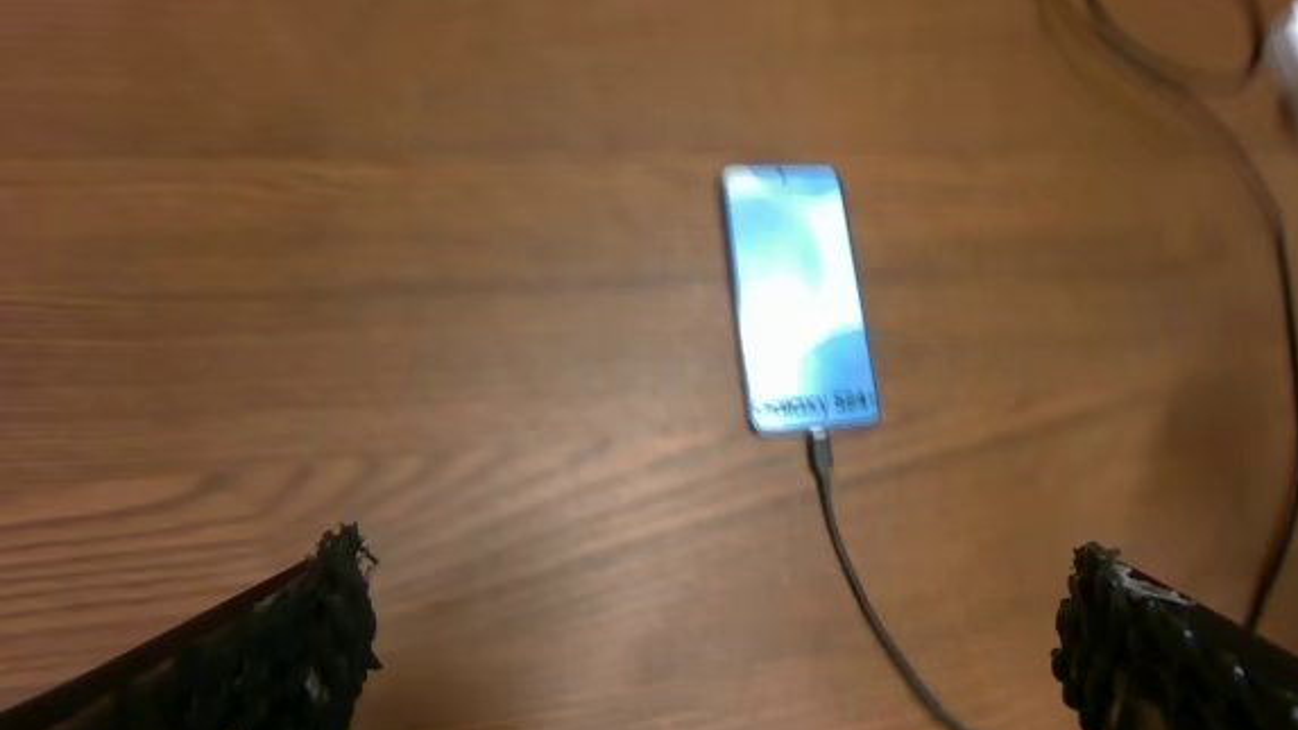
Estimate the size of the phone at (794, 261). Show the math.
Physical size: about 16.0 cm
Opposite edges: (782, 166), (816, 429)
Size in the image = sqrt((816 - 782)^2 + (429 - 166)^2) = 265 px
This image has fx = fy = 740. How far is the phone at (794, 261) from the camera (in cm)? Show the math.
Depth = focal length * physical size / size in the image = 740 * 16.0 / 265 = 44.7 cm
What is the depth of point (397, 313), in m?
0.379
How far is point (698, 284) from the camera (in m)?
0.421
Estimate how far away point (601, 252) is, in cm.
41.4
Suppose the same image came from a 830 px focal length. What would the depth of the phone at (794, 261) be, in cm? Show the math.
Depth = focal length * physical size / size in the image = 830 * 16.0 / 265 = 50.1 cm
